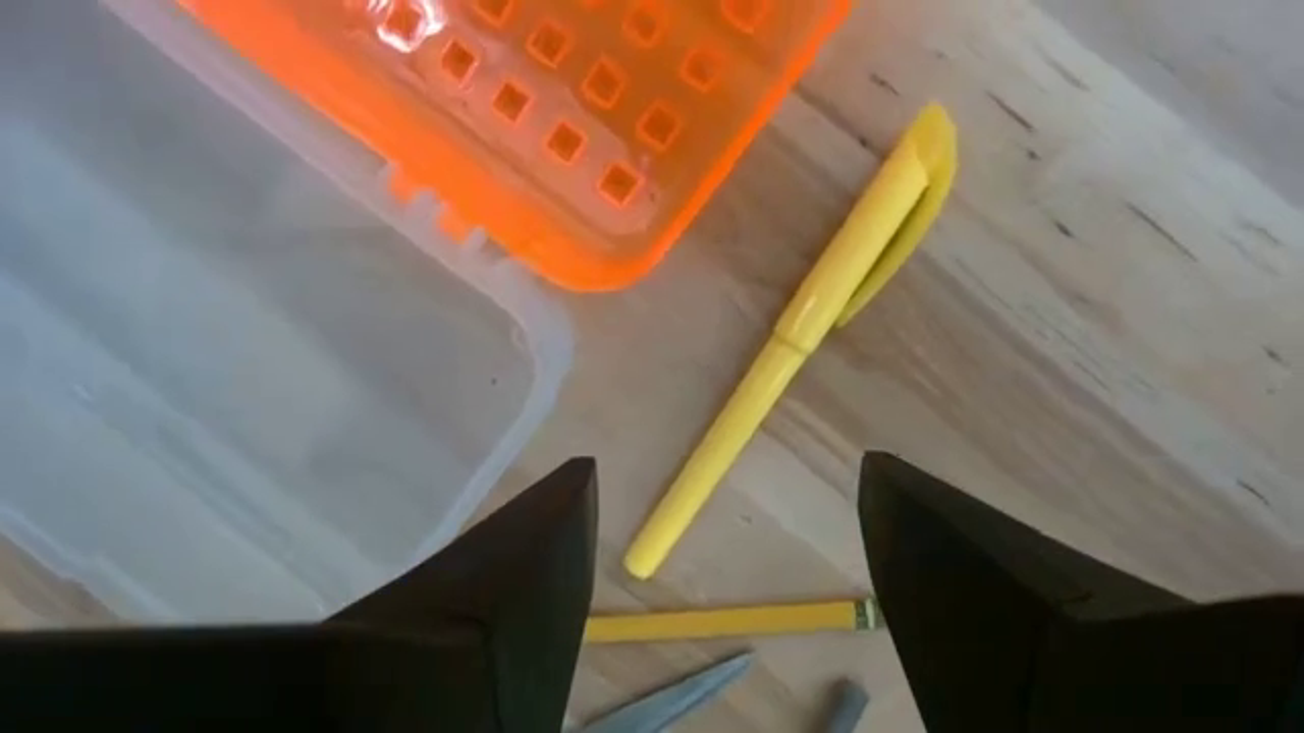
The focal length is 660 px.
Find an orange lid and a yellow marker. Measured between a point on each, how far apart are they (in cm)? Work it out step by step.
Orange lid: at (567, 113), depth ≈ 16.4 cm
Yellow marker: at (899, 206), depth ≈ 15.4 cm
Offset across the image ≈ 8.3 cm
Depth offset = 16.4 - 15.4 = 1.0 cm
Distance = sqrt(offset across the image^2 + depth offset^2) = sqrt(8.3^2 + 1.0^2) = 8.4 cm
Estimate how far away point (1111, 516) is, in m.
0.165
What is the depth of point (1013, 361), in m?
0.162
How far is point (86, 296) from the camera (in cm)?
19.5
